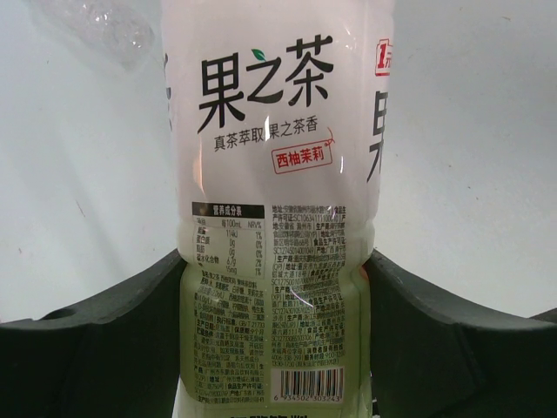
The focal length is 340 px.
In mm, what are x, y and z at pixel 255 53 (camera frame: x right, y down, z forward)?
(-8, -47, 100)

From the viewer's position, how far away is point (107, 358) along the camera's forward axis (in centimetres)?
7.2

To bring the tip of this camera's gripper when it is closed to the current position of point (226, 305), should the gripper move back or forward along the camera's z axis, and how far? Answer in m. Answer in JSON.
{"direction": "back", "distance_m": 0.041}

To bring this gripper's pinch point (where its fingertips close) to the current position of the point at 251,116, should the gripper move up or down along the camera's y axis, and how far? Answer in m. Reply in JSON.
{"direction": "up", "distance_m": 0.047}

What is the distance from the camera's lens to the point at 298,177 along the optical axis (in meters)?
0.105

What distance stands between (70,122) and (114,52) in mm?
107

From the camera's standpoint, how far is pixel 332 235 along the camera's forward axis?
0.356ft

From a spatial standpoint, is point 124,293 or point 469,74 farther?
point 469,74

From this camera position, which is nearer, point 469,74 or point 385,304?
point 385,304

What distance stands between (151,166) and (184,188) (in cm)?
29.9

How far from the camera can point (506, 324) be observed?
0.205 ft

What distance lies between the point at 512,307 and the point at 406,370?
23.1cm

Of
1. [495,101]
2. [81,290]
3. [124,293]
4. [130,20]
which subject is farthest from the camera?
[81,290]

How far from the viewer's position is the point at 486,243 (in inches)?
10.59

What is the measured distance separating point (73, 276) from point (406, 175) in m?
0.426

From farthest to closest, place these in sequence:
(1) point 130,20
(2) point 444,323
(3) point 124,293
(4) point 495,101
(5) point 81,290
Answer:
(5) point 81,290 → (1) point 130,20 → (4) point 495,101 → (3) point 124,293 → (2) point 444,323

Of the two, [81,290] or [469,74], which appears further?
[81,290]

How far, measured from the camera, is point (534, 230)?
0.257m

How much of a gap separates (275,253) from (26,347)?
68mm

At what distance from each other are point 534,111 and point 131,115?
0.388 meters

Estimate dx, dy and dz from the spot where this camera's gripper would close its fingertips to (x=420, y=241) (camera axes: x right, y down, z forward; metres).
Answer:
(0.120, 0.008, 0.138)

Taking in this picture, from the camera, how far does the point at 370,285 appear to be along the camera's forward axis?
124 mm

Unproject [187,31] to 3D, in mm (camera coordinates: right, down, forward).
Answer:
(-28, -55, 102)

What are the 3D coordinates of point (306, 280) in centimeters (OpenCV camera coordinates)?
(0.8, 2.2, 10.8)

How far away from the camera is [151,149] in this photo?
382mm

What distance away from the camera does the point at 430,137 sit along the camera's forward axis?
0.915 ft

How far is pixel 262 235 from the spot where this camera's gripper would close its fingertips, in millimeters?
44
